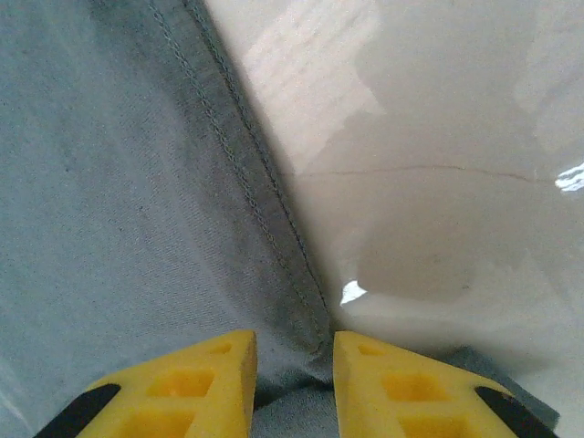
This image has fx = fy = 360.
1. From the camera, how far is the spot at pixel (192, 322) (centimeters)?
About 12.7cm.
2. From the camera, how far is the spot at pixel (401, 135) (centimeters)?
About 8.1cm.
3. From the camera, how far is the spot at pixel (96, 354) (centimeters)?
About 15.8cm.
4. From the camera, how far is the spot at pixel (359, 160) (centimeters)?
About 8.7cm.
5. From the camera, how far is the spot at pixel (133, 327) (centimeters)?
About 14.0cm.
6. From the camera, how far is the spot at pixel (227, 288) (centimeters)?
About 11.3cm.
